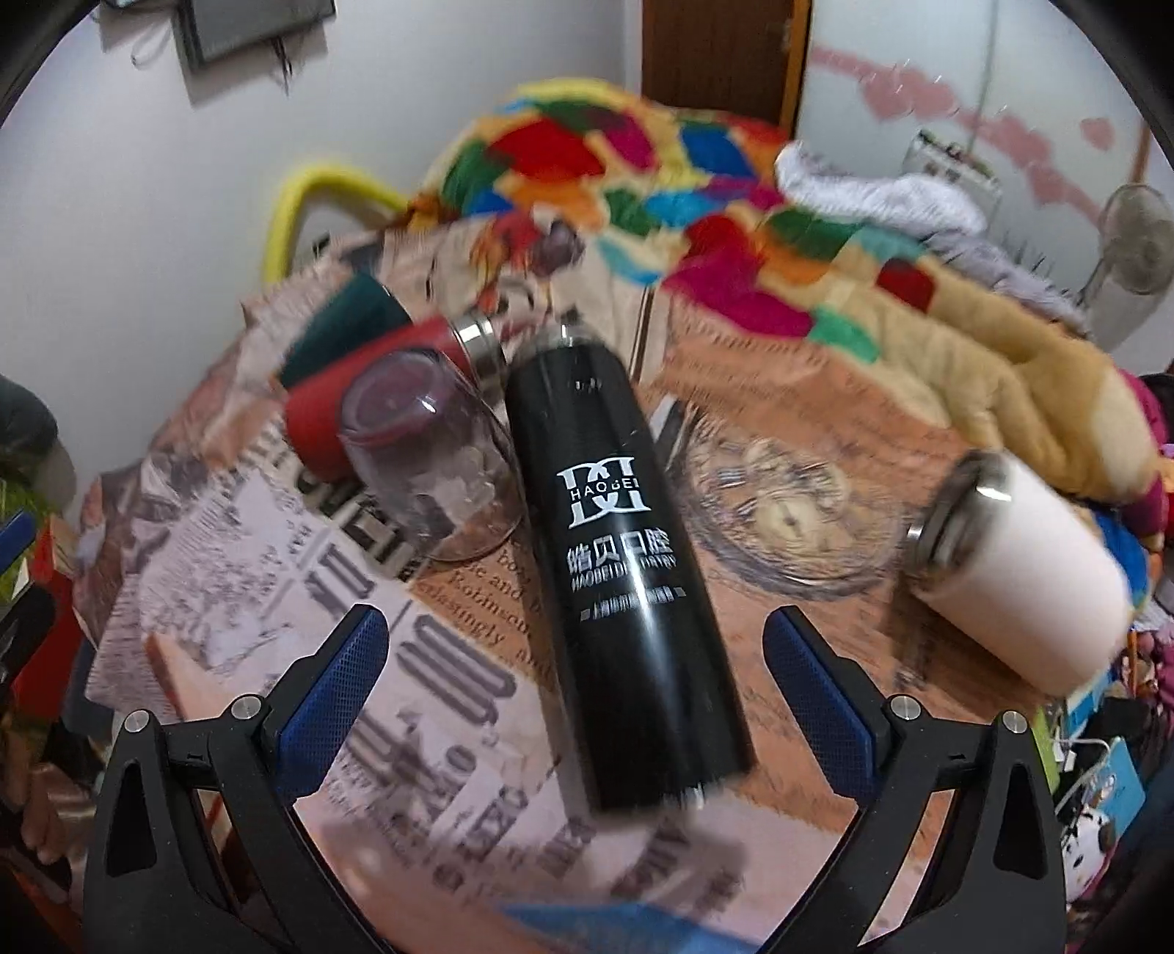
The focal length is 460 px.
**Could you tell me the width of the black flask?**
56 mm

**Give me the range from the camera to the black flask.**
133 mm

